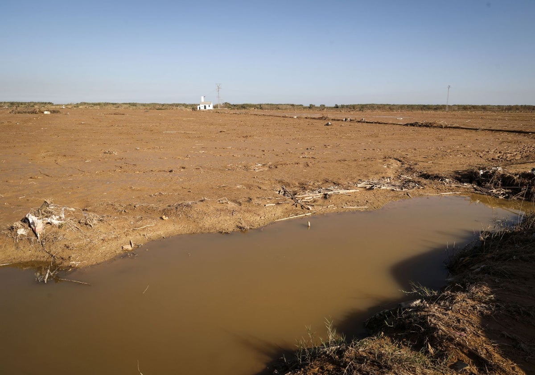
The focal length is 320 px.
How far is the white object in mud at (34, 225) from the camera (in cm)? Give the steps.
Endpoints: (28, 213), (41, 234)
Physical size ≈ 38.0 cm
Size in the image = √((41 − 28)² + (234 − 213)²) = 25 px
Distance = focal length × physical size ÷ size in the image = 320 × 38.0 ÷ 25 = 486.4 cm
